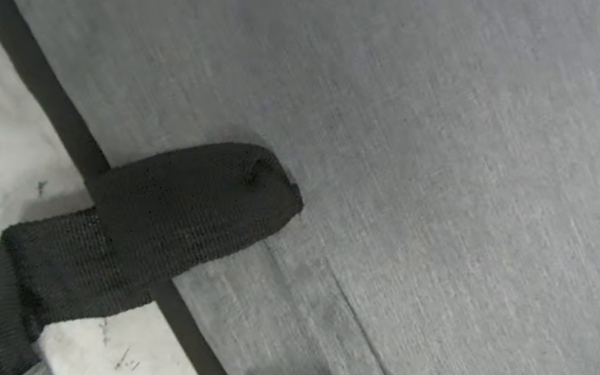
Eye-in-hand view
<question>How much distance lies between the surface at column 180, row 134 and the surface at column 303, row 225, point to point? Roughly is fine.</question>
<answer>5 cm.</answer>
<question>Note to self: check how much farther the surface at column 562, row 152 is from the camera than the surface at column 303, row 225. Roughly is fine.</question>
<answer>6 cm.</answer>
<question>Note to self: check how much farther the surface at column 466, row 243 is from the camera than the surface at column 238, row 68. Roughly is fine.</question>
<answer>4 cm.</answer>
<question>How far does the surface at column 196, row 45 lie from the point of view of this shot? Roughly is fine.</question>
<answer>16 cm.</answer>
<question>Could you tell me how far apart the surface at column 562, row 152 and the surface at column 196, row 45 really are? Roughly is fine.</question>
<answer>17 cm.</answer>
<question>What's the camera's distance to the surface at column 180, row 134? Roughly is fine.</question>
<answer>16 cm.</answer>
